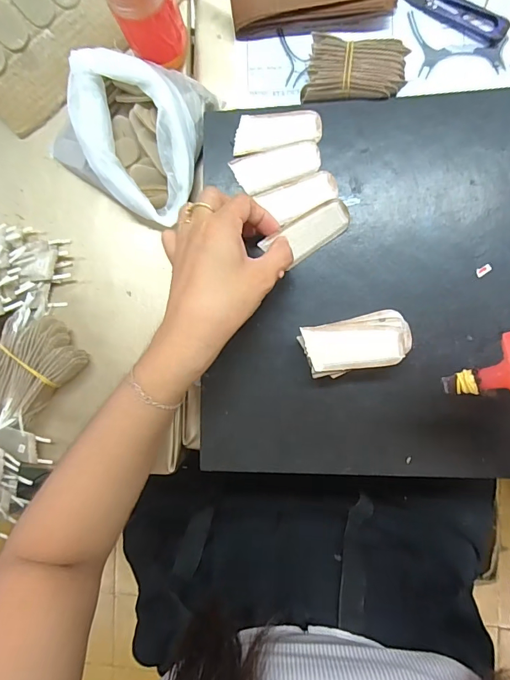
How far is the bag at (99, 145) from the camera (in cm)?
34.1
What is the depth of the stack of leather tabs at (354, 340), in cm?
31.2
